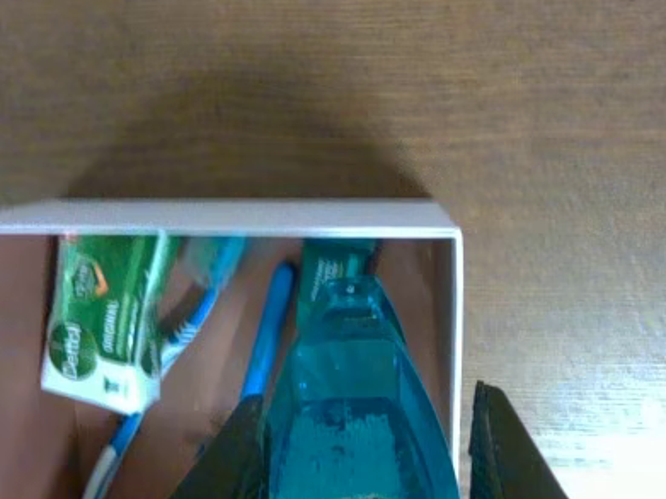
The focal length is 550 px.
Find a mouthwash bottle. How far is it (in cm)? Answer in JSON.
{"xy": [361, 472], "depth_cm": 7.3}
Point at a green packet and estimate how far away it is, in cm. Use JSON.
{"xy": [99, 365], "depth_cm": 24.9}
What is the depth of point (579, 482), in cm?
27.8
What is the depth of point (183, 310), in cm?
28.0
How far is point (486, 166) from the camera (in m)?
0.260
